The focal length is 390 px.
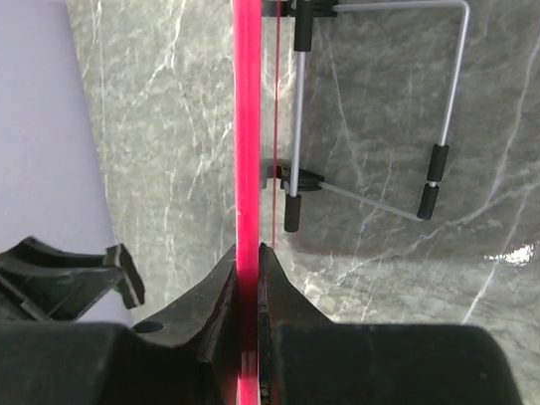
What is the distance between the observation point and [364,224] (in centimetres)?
35.1

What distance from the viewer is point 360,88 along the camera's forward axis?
0.321 metres

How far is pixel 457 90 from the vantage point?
0.269 metres

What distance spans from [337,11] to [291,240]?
0.739 ft

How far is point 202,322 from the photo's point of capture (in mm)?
76

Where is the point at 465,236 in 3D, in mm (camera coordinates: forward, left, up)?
(289, -145, -25)

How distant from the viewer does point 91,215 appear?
791 mm

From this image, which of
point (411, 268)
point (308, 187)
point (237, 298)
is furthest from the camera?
point (308, 187)

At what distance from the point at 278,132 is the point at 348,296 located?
177 mm

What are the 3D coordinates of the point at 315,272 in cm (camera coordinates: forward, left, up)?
(41.0, -4.8, -7.3)

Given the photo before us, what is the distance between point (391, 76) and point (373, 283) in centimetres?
18.1

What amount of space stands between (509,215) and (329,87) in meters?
0.174

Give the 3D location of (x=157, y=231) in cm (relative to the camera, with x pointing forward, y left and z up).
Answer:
(65.0, 18.8, -4.8)

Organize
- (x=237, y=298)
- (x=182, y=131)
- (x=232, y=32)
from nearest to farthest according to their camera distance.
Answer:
(x=237, y=298) < (x=232, y=32) < (x=182, y=131)

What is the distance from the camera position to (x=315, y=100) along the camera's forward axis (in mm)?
357

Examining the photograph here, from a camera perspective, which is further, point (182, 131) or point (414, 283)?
point (182, 131)

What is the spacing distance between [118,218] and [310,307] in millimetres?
737

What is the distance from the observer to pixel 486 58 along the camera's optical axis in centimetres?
25.2

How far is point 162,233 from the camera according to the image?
0.640 m

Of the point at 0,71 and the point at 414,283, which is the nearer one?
the point at 414,283

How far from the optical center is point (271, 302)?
0.293 ft

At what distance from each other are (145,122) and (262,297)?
55.1cm

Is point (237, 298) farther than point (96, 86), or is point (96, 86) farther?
point (96, 86)
